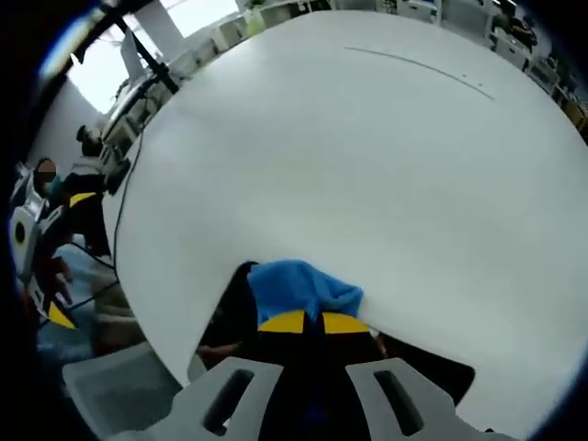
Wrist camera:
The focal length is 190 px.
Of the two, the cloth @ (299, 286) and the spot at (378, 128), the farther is the spot at (378, 128).
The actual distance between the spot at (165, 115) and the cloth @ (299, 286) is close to 54.2 centimetres.
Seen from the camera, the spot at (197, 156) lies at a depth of 22.8 centimetres.
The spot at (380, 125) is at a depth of 17.7 centimetres.
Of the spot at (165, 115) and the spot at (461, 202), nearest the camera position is the spot at (461, 202).
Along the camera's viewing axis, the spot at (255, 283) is 12.5 centimetres out.
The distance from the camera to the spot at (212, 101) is 28.4 centimetres.
